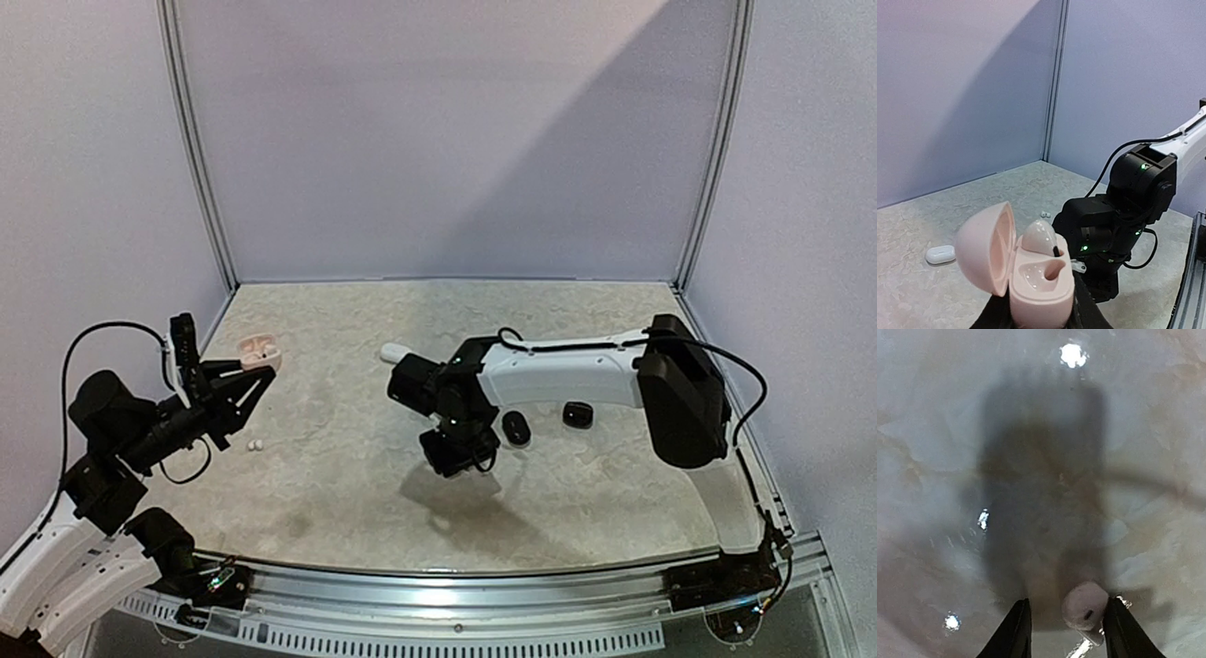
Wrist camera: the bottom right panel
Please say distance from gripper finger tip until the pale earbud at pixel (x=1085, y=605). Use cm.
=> 1 centimetre.
